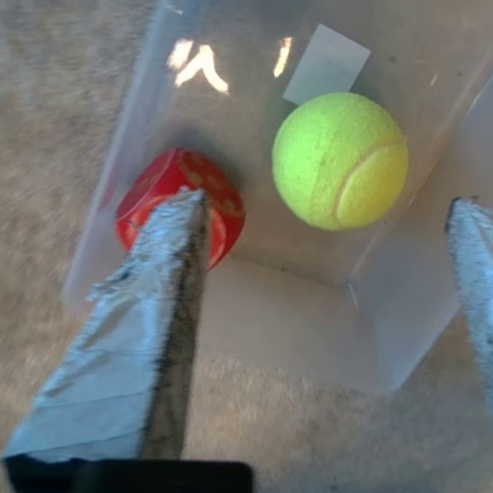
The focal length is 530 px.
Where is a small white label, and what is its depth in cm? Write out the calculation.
Pixel: (326, 64)
Endpoints: (300, 60), (352, 87)
Size in the image = √((352 − 300)² + (87 − 60)²) = 59 px
True size ≈ 3.1 cm
Depth = focal length × true size / size in the image = 530 × 3.1 / 59 = 27.8 cm
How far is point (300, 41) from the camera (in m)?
0.259
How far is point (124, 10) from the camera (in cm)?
24.5
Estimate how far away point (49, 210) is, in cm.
29.2
